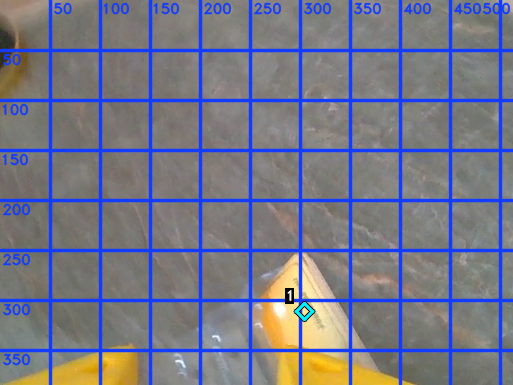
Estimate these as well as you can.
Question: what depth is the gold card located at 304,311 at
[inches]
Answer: 7.3 in.

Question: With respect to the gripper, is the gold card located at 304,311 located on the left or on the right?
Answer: Right.

